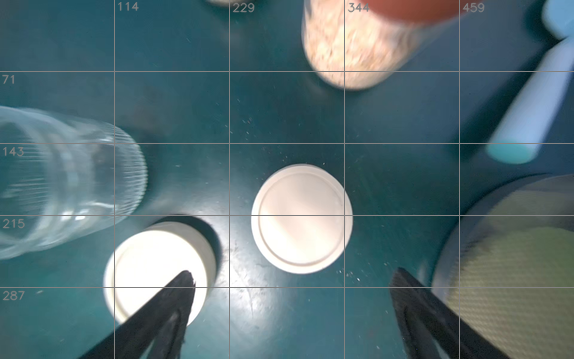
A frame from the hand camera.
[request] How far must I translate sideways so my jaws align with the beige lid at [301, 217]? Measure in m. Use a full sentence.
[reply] In the left-right direction, the beige lid at [301, 217] is displaced from the claw by 0.010 m right.
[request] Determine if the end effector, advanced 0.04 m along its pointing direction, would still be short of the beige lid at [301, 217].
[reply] yep
